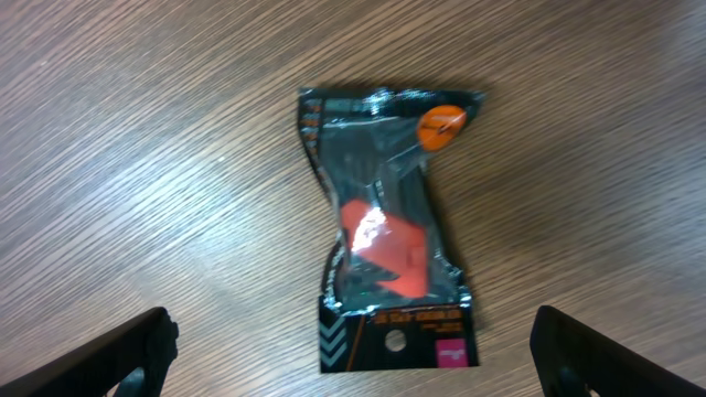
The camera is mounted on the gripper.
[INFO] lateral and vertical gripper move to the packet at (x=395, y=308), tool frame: right 2.2 centimeters and down 6.1 centimeters
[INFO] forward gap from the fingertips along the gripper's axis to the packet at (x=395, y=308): 7.2 centimeters
